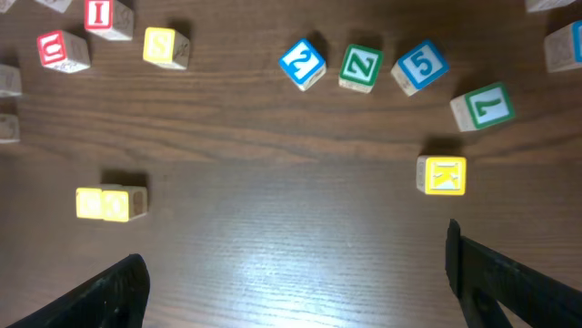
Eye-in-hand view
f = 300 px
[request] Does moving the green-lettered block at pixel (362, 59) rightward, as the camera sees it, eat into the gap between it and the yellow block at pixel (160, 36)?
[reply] No.
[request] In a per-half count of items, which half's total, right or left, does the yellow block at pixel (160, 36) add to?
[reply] Left.
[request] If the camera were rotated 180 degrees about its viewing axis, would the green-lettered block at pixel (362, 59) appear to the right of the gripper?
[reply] No.
